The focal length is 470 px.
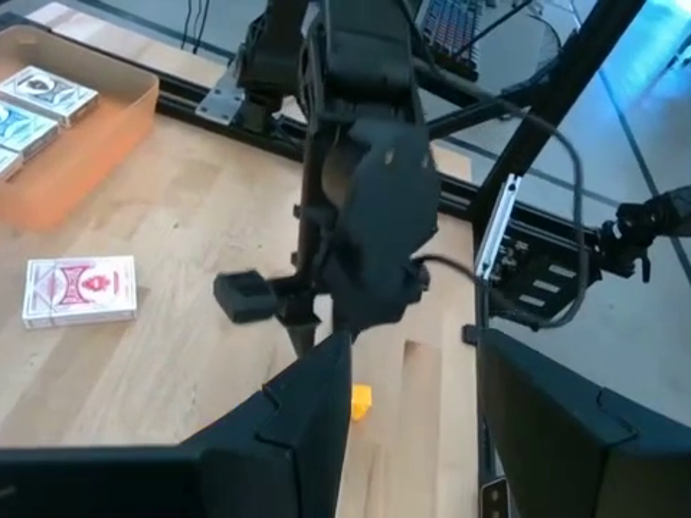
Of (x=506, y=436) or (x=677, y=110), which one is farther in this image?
(x=677, y=110)

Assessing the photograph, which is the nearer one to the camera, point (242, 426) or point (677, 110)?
point (242, 426)

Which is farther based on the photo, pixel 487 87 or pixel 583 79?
pixel 487 87

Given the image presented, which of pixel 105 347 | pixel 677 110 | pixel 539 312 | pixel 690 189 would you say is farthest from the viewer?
pixel 677 110

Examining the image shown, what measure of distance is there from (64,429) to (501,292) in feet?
2.155

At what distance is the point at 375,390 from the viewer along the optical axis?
48.9 centimetres

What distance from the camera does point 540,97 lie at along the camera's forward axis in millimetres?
562

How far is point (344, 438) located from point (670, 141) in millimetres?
4314

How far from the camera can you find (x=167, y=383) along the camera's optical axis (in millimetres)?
435

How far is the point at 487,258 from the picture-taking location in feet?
2.126

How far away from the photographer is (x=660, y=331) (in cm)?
201.3

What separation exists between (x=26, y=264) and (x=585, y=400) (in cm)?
53.4

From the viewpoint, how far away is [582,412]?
6.3 centimetres

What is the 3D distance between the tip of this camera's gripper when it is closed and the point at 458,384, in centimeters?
44.5

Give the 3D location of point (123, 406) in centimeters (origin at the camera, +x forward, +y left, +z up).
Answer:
(41.2, 19.3, -12.8)

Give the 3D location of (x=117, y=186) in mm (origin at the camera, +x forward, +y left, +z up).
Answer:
(566, 270, 86)

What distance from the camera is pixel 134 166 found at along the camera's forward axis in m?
0.594

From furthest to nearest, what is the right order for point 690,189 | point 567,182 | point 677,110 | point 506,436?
point 677,110 → point 567,182 → point 690,189 → point 506,436

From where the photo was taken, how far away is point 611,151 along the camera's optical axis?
9.988 ft

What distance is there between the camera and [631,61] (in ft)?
14.765

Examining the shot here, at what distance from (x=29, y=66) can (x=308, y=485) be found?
751 millimetres

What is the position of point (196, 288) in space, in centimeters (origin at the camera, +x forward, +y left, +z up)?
(50.8, 15.9, -3.2)

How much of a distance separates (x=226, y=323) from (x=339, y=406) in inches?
16.73

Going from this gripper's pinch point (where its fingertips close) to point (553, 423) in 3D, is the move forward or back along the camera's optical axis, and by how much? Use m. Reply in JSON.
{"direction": "back", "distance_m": 0.041}

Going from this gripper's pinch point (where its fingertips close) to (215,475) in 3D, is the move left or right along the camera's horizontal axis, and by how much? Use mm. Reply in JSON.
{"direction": "left", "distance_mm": 26}

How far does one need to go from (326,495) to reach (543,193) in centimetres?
263.6

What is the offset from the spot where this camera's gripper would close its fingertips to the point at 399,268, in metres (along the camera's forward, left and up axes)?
(0.199, -0.020, 0.014)
